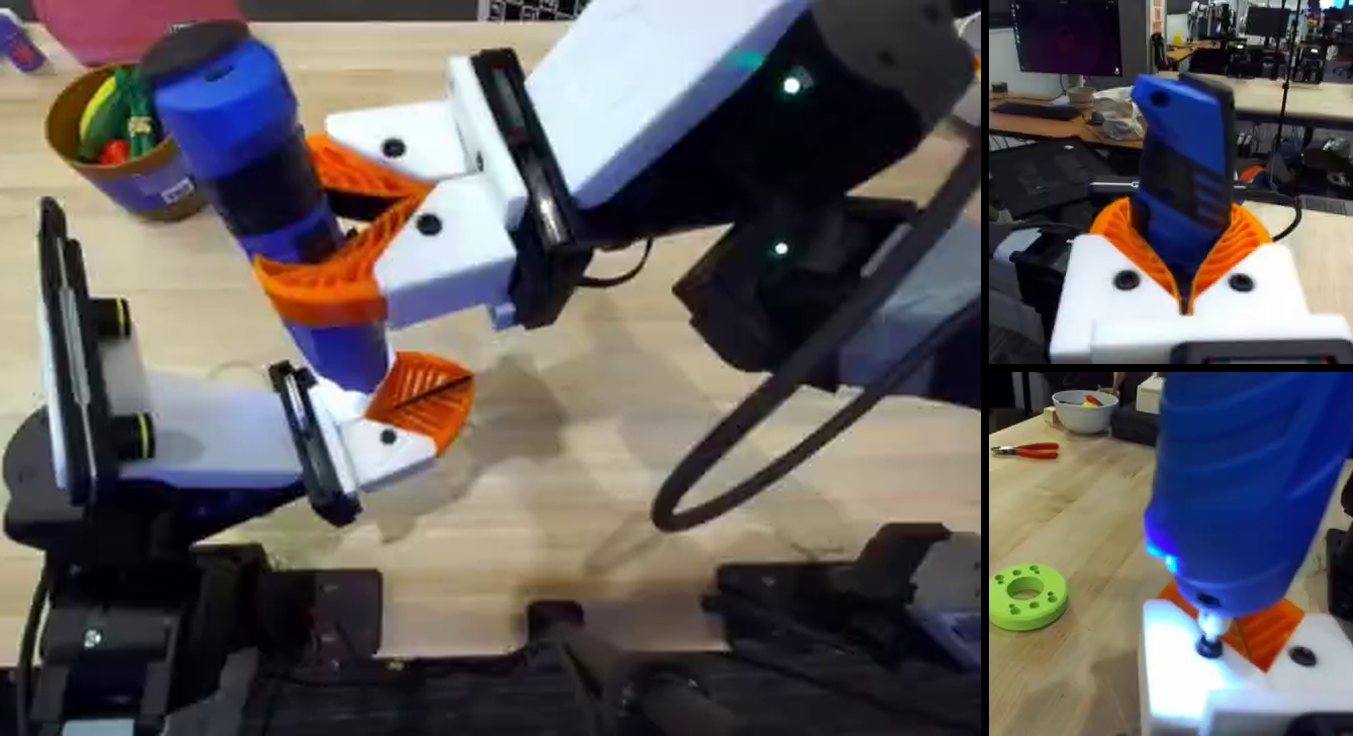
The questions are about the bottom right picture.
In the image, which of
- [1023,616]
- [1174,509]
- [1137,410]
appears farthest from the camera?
[1137,410]

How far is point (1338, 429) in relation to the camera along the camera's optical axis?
9.8cm

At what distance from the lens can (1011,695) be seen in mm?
294

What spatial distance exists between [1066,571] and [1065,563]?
0.016m

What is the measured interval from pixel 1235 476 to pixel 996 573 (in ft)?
1.263

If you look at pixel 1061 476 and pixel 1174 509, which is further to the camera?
pixel 1061 476

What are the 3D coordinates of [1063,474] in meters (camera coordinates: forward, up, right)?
(0.656, 0.145, -0.197)

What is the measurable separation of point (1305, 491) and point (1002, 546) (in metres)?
0.434

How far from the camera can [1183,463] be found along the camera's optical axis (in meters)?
0.105

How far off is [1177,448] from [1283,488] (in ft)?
0.100

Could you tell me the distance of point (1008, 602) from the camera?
350mm

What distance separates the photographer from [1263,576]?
0.123 meters

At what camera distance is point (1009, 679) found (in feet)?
1.000

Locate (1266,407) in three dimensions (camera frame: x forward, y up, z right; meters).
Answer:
(0.091, 0.035, 0.022)

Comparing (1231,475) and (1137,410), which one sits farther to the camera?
(1137,410)

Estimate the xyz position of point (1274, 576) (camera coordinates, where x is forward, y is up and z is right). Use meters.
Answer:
(0.125, -0.007, 0.033)

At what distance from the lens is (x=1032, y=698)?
11.58 inches

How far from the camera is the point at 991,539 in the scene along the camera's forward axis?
464mm

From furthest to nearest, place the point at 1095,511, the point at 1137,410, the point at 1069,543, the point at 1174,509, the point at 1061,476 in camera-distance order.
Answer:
the point at 1137,410, the point at 1061,476, the point at 1095,511, the point at 1069,543, the point at 1174,509

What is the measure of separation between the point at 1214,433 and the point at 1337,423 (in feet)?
0.096

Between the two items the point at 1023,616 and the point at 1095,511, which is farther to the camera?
the point at 1095,511

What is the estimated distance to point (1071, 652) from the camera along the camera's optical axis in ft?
1.112
